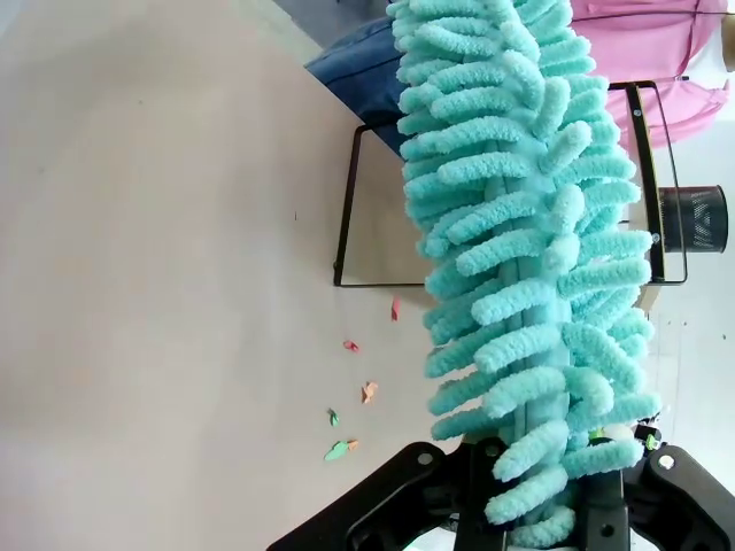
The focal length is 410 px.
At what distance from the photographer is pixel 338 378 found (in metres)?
0.53

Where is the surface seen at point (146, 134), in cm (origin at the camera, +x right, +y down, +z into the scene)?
(-20.1, -14.2, 30.6)

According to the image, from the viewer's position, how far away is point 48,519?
0.636 feet

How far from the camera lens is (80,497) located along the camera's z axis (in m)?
0.23

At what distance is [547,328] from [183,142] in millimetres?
374

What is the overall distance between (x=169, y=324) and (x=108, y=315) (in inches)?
2.84

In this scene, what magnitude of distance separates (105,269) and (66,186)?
0.07m

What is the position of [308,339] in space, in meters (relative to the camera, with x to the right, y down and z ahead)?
(-0.083, 0.052, 0.500)

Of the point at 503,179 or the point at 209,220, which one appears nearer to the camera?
the point at 503,179

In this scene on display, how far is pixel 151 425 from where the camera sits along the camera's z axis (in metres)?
0.31

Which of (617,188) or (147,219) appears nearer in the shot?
(617,188)

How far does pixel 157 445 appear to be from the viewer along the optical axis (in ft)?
1.04

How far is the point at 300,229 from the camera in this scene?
500 mm

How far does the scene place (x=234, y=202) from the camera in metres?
0.42

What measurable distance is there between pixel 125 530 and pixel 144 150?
0.33 meters

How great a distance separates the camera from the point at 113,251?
284mm

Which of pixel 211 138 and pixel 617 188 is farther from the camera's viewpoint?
pixel 211 138
